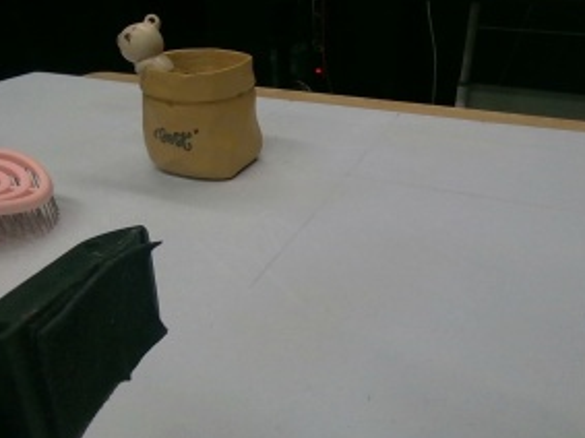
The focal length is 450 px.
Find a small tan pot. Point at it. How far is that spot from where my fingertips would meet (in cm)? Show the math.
Where the fingertips would meet: pixel (373, 255), depth: about 11.2 cm
Small tan pot: pixel (203, 137), depth: about 30.3 cm
Ahead = object depth - fingertip depth = 30.3 - 11.2 = 19.1 cm
Right of the fingertips: about -10.0 cm
Down from the fingertips: about -6.8 cm
Distance = sqrt(ahead^2 + right^2 + down^2) = sqrt(19.1^2 + (-10.0)^2 + (-6.8)^2) = 22.6 cm
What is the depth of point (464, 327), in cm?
20.0
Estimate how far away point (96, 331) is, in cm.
7.0
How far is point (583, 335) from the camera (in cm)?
19.3
